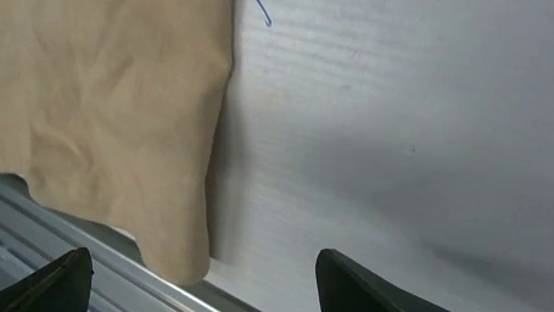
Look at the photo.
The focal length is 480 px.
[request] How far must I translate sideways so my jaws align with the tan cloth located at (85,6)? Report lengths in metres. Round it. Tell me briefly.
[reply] Close to 0.05 meters to the left.
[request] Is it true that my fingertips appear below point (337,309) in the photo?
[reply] No.
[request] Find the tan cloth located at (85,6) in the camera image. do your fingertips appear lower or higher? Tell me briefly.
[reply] The fingertips are lower in the camera image.
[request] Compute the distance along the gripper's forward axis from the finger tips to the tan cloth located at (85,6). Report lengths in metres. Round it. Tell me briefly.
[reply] 0.10 meters.
